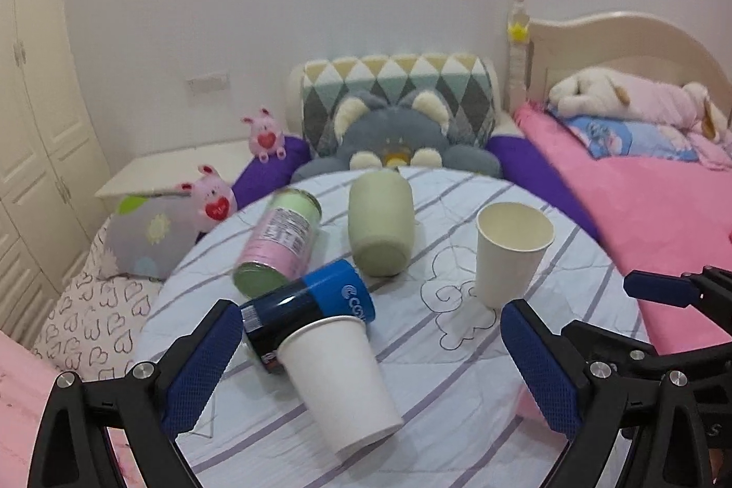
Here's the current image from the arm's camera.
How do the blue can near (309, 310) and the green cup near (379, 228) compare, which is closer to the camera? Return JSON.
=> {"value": "blue can"}
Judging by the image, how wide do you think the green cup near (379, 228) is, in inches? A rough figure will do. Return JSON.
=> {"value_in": 3}
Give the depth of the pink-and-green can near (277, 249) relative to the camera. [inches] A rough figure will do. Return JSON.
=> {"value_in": 11}
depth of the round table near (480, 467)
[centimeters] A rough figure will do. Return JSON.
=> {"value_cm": 16}
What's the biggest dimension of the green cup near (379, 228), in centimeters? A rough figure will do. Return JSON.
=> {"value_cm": 12}
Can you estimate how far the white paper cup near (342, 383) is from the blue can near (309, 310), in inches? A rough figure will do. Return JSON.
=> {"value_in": 3}
